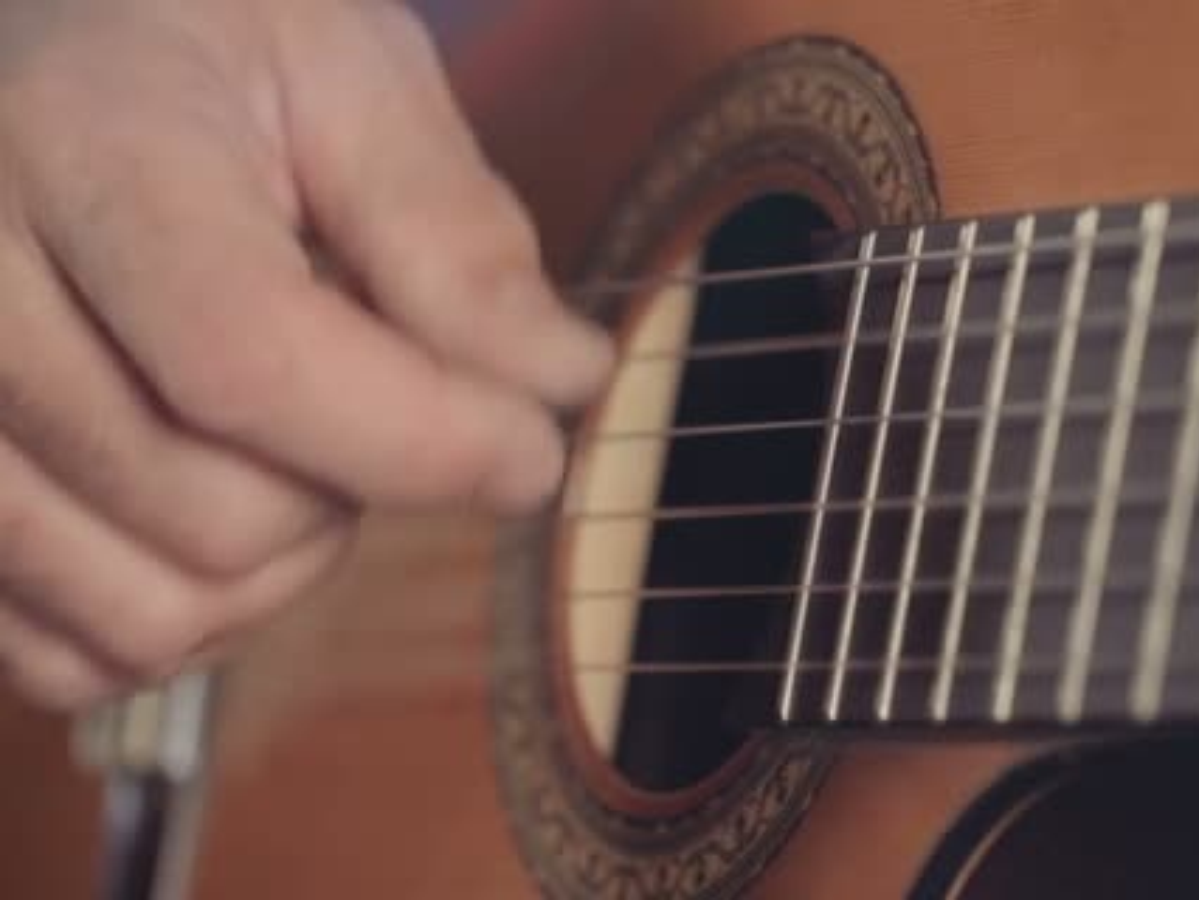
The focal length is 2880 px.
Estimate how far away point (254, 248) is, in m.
0.325
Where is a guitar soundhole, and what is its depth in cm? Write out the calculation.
Pixel: (702, 507)
Edges: (640, 788), (764, 198)
Size in pixels = √((764 - 640)² + (788 - 198)²) = 603 px
True size ≈ 8.2 cm
Distance = focal length · true size / size in pixels = 2880 · 8.2 / 603 = 39.2 cm
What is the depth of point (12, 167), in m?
0.331
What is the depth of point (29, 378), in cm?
33.4
